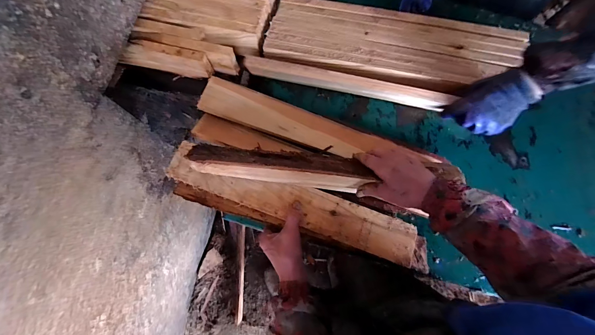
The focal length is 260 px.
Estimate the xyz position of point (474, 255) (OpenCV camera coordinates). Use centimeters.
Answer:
(24.8, 12.3, 36.8)

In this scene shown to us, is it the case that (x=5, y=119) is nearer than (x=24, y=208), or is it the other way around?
(x=5, y=119)

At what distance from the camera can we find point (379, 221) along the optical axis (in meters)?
0.475

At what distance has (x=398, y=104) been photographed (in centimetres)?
58.3

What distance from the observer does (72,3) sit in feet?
1.186

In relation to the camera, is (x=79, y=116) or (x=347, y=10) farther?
(x=347, y=10)

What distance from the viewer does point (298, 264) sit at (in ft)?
1.377

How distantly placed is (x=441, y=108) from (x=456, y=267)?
1.066 ft

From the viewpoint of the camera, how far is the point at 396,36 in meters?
0.548

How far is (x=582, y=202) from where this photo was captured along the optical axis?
55.6 cm

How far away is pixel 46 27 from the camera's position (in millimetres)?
336

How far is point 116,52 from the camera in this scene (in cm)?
45.4

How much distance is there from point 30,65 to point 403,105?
2.036ft

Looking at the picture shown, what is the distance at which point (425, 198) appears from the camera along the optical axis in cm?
37.1

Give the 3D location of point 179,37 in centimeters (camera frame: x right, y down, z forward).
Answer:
(-22.7, -25.0, 50.3)

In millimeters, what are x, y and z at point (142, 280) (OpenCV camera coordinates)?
(-420, 305, 711)

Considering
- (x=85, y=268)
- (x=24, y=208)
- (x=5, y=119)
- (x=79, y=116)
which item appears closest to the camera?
(x=5, y=119)

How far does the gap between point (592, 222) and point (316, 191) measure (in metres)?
0.595

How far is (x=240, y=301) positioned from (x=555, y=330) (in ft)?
3.922

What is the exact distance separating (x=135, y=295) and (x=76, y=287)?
0.240 m

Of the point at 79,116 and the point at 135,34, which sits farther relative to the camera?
the point at 135,34

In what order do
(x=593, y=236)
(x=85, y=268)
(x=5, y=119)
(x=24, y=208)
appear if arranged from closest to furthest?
(x=5, y=119)
(x=24, y=208)
(x=85, y=268)
(x=593, y=236)

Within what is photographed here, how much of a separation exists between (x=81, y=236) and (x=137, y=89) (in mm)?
306
